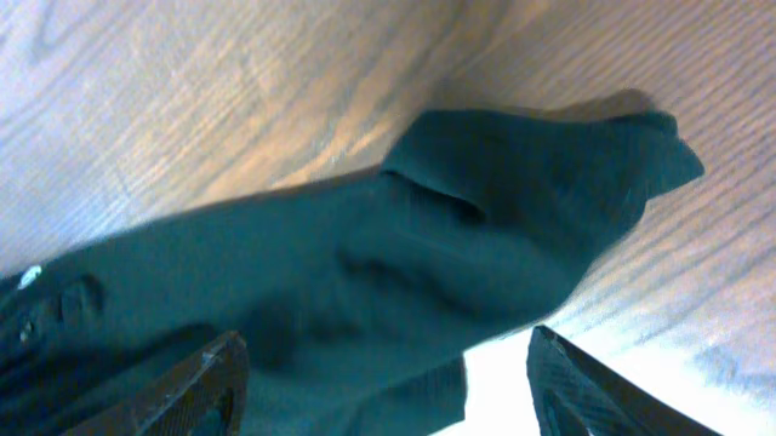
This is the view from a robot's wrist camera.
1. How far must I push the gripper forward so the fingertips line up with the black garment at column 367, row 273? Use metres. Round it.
0.13 m
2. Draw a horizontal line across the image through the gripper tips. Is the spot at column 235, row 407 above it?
No
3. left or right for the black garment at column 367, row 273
Left
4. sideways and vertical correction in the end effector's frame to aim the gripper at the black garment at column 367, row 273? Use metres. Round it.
Left by 0.01 m, then down by 0.06 m
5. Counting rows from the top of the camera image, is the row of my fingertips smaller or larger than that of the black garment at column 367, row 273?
Larger
